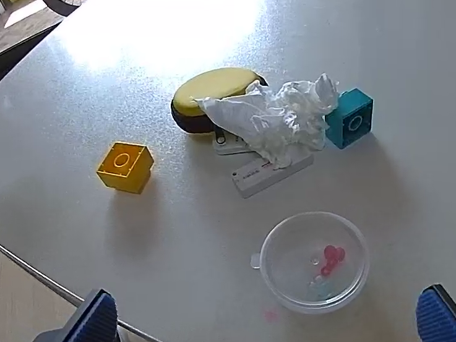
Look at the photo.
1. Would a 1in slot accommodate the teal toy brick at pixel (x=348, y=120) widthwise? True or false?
false
